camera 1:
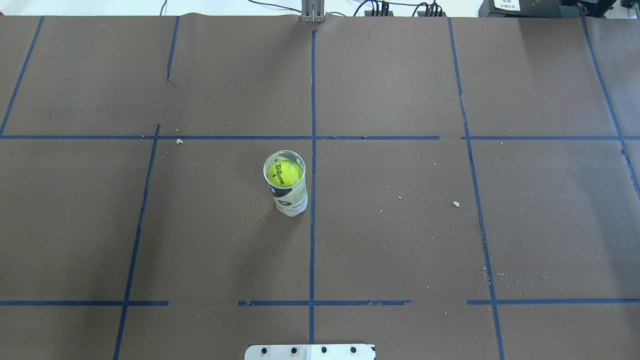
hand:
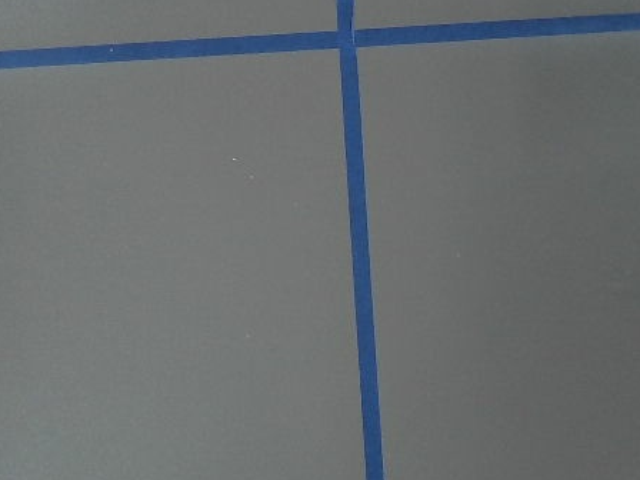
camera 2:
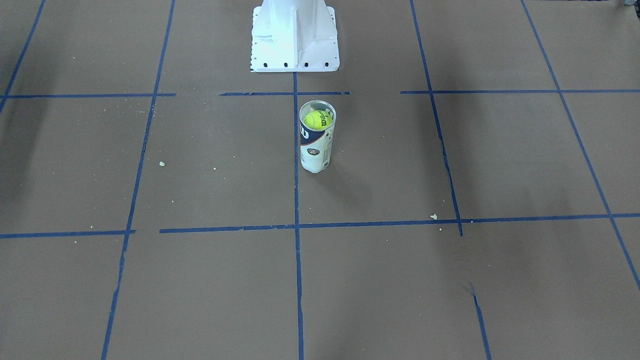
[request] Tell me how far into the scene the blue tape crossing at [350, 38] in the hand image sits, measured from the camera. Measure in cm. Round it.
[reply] around 37cm
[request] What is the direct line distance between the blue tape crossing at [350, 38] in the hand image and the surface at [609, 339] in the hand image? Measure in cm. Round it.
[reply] around 22cm
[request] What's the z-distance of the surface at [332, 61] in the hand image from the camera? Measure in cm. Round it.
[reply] around 37cm
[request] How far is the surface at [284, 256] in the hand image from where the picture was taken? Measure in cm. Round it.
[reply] around 38cm
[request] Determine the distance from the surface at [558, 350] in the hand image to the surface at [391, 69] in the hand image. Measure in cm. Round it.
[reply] around 19cm
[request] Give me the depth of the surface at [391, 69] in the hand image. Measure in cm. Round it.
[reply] around 37cm
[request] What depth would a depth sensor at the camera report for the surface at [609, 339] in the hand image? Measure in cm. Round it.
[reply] around 38cm
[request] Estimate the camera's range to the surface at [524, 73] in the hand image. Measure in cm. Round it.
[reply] around 37cm
